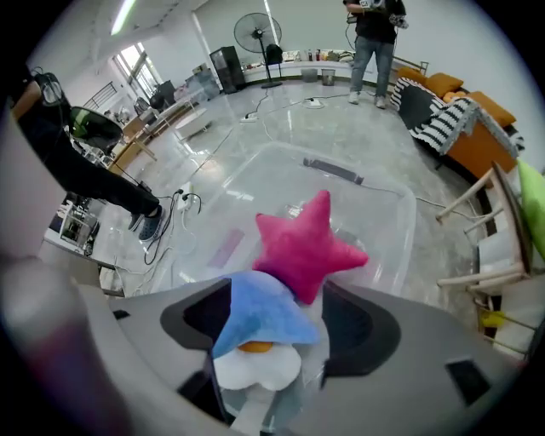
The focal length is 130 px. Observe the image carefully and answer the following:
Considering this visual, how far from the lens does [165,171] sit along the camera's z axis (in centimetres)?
104.4

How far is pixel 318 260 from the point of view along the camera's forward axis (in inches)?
12.35

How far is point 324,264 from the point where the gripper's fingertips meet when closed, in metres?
0.26

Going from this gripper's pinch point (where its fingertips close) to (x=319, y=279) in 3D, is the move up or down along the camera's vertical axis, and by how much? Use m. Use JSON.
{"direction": "down", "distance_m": 0.119}

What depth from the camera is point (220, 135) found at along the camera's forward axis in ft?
3.50

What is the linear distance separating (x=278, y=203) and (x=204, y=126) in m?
1.48

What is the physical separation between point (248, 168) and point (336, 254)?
0.33 metres

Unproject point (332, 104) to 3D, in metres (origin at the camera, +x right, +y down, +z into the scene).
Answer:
(0.593, -1.202, 1.015)

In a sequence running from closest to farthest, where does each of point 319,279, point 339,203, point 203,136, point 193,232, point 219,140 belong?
point 193,232, point 319,279, point 339,203, point 219,140, point 203,136

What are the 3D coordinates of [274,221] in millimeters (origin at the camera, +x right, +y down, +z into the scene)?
(-4, 9, 400)

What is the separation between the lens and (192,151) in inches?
41.92

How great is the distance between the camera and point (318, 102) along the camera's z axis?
102.9cm

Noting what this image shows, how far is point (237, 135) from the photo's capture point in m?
0.98

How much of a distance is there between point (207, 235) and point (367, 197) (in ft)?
2.17

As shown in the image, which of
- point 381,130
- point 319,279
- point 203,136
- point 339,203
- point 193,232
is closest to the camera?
point 193,232

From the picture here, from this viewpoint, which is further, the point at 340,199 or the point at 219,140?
the point at 219,140

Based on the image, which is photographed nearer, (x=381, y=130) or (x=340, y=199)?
(x=340, y=199)

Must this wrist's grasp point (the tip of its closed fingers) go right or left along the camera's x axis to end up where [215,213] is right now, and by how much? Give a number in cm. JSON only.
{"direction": "left", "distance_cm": 14.8}

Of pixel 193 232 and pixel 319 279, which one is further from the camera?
pixel 319 279

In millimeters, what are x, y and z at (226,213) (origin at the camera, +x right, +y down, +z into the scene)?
(-136, -15, 338)

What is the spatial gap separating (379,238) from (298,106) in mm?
1425

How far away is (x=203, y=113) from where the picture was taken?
1.11 m

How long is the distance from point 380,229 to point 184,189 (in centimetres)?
114.0

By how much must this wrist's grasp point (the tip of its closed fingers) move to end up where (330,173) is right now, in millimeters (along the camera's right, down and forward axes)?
(160, -181, 226)

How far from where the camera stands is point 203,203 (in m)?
0.71

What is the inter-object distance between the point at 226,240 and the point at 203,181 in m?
0.63

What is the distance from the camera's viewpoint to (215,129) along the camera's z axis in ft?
3.86
